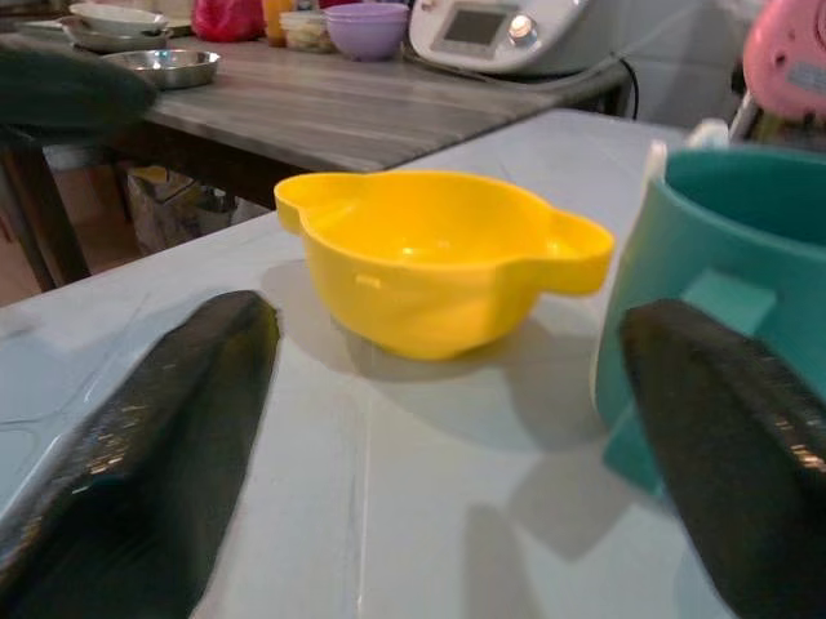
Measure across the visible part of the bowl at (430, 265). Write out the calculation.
Physical size: about 10.9 cm
Edges: (309, 265), (608, 265)
Apparent size = 608 - 309 = 299 px
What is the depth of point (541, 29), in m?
0.706
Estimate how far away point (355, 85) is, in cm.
72.4
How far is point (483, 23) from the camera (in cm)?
76.3
